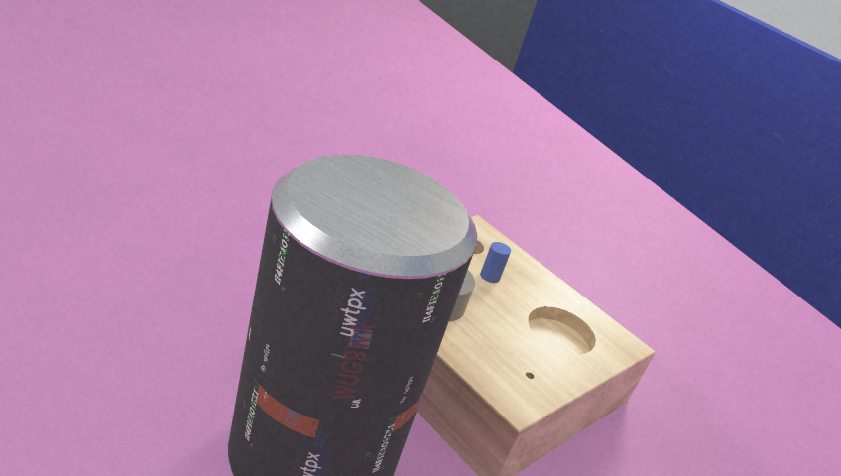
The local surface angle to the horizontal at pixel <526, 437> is 90°.
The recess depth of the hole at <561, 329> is 8 mm.
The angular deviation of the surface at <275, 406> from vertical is 0°.
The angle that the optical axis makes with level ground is 31°.
